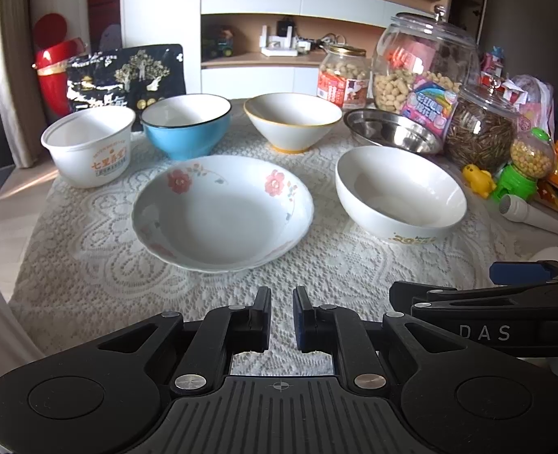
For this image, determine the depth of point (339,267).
0.306 meters.
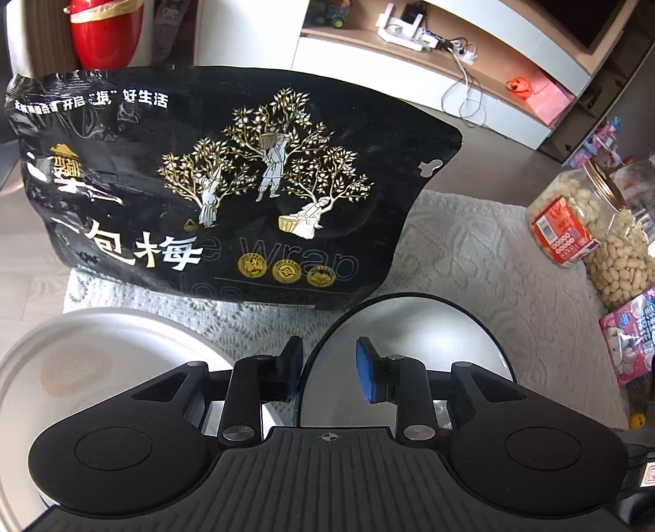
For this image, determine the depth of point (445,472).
0.047 meters.
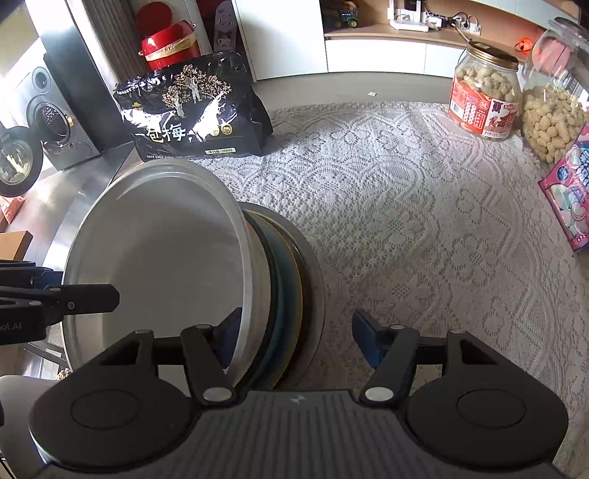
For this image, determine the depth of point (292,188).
0.332 meters.
